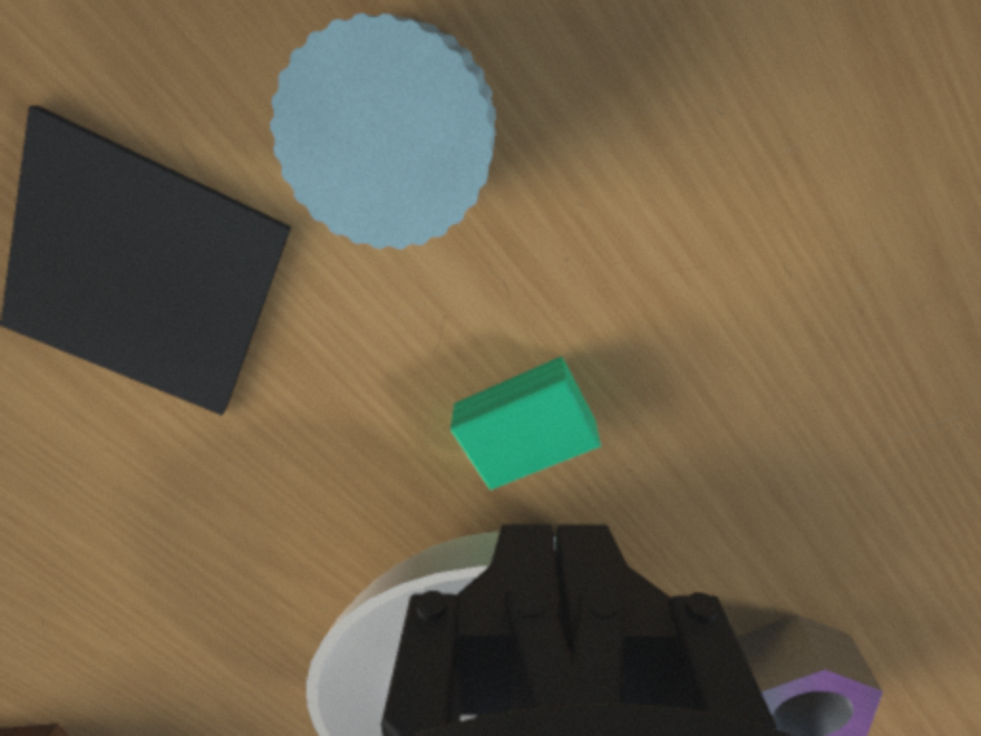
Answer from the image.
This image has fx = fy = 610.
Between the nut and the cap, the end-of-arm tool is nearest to the cap.
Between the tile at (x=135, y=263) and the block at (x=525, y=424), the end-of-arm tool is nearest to the block.
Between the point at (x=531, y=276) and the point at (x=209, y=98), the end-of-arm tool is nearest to the point at (x=531, y=276).
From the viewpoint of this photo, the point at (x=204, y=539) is 0.192 meters away.
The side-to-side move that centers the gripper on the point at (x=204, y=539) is 0.102 meters to the left.
